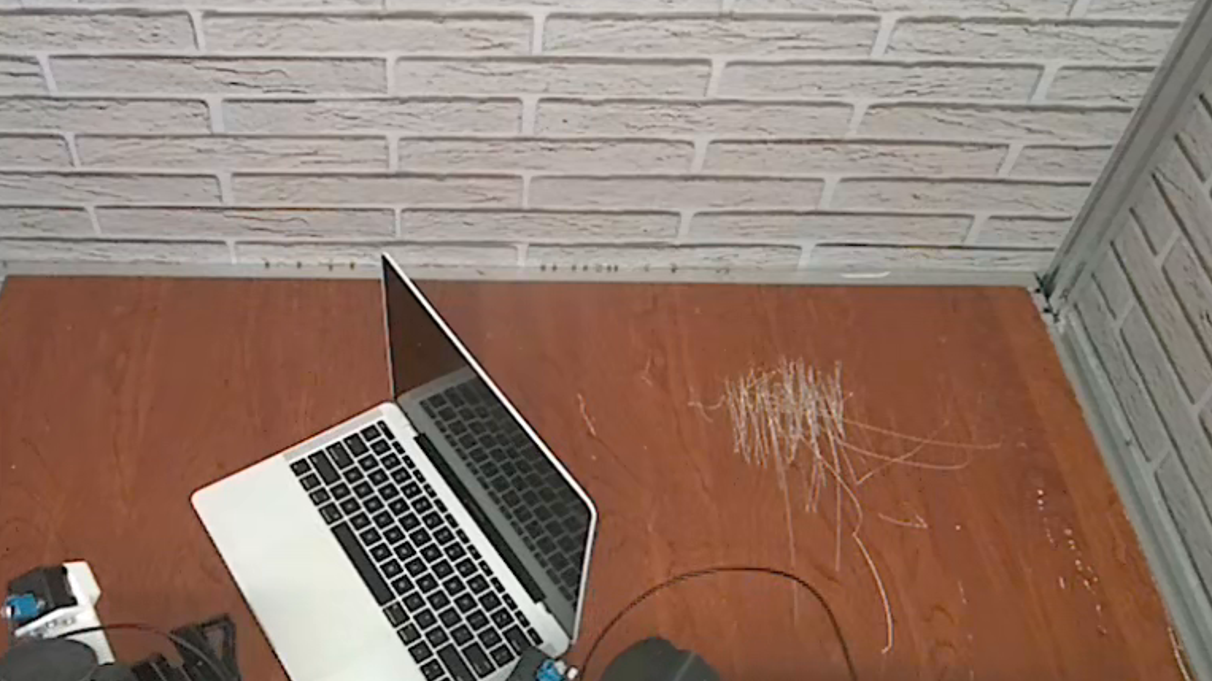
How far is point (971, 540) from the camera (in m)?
1.03
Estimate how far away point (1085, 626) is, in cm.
98.0
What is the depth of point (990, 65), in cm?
107.3
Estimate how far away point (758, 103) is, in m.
1.11
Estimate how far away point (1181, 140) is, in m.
1.09
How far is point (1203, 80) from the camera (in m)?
1.03
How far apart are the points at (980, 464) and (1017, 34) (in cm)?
39.6
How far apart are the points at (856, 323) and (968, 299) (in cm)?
13.0
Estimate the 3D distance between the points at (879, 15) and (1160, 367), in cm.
44.0
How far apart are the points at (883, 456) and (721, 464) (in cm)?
15.7
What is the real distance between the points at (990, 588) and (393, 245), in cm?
67.2
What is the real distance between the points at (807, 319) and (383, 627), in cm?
56.2
